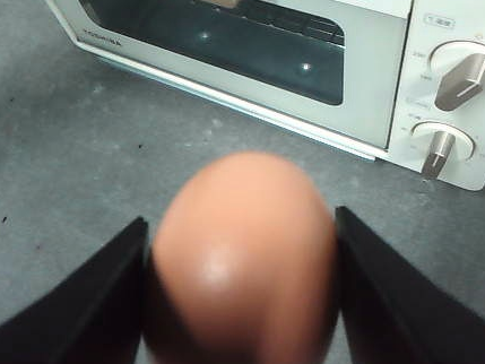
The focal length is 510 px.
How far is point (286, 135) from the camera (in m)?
0.42
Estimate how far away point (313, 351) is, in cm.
9.6
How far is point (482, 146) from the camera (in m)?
0.30
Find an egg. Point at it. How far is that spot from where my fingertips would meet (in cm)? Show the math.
Where the fingertips would meet: pixel (242, 229), depth ≈ 12.3 cm
Egg: pixel (241, 300), depth ≈ 9.1 cm
Ahead = object depth − fingertip depth = 9.1 − 12.3 = -3.2 cm
Right of the fingertips ≈ 0.0 cm
Down from the fingertips ≈ 0.5 cm
Total distance = √(ahead² + right² + down²) = √((-3.2)² + 0.0² + 0.5²) = 3.2 cm
